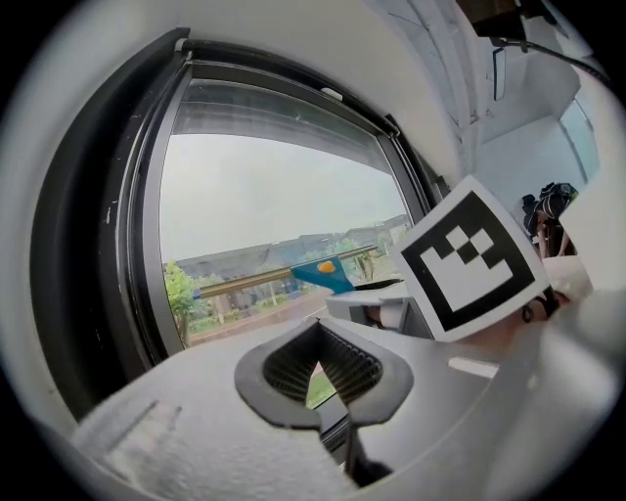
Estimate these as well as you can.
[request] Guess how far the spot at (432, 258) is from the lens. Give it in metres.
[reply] 0.066
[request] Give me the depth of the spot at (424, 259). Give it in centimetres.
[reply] 7.0
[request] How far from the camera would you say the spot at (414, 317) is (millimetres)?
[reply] 74
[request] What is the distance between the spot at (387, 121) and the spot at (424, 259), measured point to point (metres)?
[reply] 0.704
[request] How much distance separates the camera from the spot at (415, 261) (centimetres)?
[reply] 7.4
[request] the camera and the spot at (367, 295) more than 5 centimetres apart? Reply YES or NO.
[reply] YES
